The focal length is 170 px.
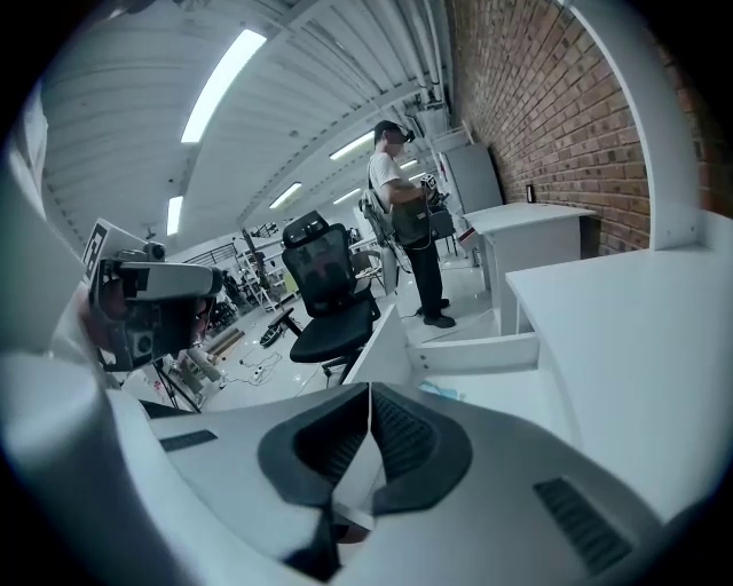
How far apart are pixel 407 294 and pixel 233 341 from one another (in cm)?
347.4

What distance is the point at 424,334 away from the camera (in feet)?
4.613

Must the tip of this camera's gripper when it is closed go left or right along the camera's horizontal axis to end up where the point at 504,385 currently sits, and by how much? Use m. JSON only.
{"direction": "right", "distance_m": 0.284}

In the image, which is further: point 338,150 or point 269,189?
point 269,189

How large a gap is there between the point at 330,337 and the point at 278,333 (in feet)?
6.333

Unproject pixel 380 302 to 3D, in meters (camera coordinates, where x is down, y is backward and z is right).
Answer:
(0.114, -2.335, 0.160)

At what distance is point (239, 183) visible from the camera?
2527mm

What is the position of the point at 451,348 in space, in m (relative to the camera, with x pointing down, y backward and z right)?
(0.116, -0.340, 0.177)

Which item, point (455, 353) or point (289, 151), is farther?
point (289, 151)

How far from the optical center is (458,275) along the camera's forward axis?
2179 millimetres

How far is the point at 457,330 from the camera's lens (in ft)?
4.197

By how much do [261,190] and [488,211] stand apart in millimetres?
4389

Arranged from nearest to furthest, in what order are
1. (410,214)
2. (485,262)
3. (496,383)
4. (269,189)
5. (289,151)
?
1. (496,383)
2. (410,214)
3. (485,262)
4. (289,151)
5. (269,189)

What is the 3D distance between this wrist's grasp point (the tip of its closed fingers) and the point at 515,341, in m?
0.340

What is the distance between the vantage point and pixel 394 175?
0.914 meters

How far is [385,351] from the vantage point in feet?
1.021

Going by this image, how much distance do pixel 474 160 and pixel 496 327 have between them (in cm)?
191.1

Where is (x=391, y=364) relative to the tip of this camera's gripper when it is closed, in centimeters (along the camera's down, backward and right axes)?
(8.5, -21.6, 5.0)

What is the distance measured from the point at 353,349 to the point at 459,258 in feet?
8.472

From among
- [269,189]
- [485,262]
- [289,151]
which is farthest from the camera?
[269,189]

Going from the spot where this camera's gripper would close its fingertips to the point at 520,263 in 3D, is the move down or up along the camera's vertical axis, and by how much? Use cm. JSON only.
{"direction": "up", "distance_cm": 20.2}

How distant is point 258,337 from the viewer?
2.748 metres

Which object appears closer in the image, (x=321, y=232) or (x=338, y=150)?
(x=321, y=232)

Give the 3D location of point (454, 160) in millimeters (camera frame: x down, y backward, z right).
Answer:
(-1610, -1644, 1022)

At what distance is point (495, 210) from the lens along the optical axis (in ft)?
4.141

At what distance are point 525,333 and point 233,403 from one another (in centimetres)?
220.9

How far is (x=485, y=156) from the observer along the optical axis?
4.812 ft
